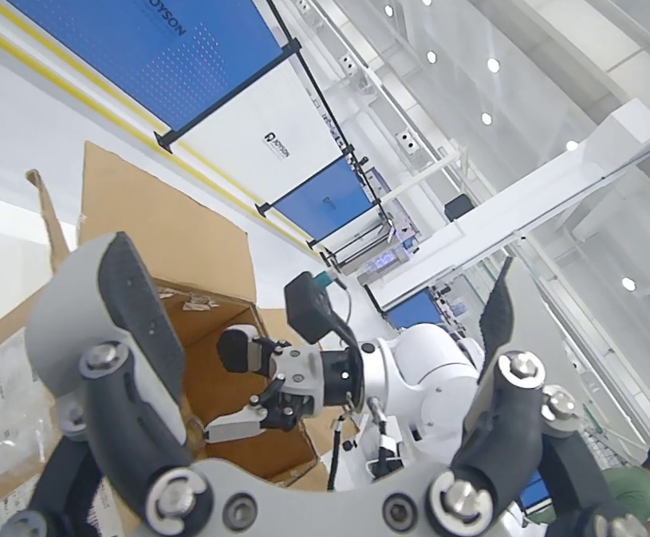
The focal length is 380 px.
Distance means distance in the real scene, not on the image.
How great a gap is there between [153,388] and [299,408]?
0.987ft

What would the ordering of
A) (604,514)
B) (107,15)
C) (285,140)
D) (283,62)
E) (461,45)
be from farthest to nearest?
(461,45), (285,140), (283,62), (107,15), (604,514)

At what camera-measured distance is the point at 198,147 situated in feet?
8.907

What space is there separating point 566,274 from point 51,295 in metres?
7.665

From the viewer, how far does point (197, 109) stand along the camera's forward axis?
2416 millimetres

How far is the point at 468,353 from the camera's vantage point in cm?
41.7

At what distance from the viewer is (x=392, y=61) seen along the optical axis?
6771mm

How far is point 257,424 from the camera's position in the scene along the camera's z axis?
0.340 meters

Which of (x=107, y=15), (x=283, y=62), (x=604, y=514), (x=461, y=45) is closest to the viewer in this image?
(x=604, y=514)

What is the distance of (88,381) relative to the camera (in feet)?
0.236

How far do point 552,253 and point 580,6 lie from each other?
3.791 meters

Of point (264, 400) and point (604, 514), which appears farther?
point (264, 400)

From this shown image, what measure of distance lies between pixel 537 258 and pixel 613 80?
10.512ft

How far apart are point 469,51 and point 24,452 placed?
7191 millimetres

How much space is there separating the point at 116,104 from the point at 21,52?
0.538 m

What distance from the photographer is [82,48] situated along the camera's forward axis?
181.0 centimetres

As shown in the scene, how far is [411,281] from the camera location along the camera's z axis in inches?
223.62

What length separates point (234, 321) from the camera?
58.1 cm

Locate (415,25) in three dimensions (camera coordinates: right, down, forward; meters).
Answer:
(1.602, -4.277, 6.394)

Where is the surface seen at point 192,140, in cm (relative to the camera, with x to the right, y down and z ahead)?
(-94.4, -91.2, 264.2)

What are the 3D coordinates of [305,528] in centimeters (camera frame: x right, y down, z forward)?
(-0.3, 4.0, 6.0)

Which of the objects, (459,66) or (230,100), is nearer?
(230,100)

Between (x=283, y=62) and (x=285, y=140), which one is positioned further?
(x=285, y=140)
